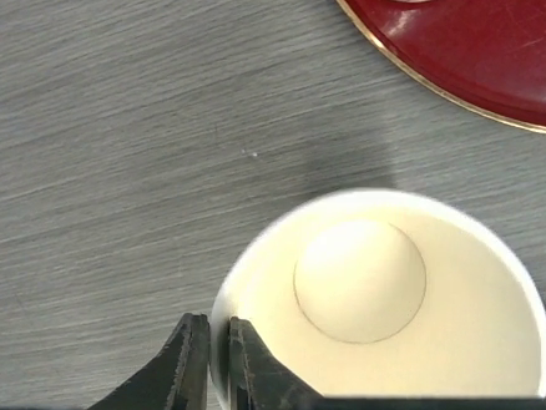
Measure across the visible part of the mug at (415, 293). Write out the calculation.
Real size ≈ 8.6 cm
Edge pixels: (218, 293), (537, 293)
Size in the image = 537 - 218 = 319 px
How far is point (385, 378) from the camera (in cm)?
18.1
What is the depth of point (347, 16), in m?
0.239
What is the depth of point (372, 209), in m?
0.151
